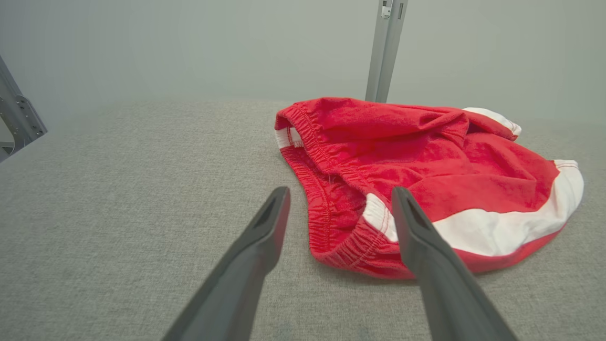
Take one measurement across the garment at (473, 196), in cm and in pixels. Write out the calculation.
Real span ≈ 25.3 cm
Edges: (302, 183), (577, 204)
Span in the image = √((577 - 302)² + (204 - 183)²) = 276 px
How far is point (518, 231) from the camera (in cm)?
19.0
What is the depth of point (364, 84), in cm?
72.7
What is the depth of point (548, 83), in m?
0.771
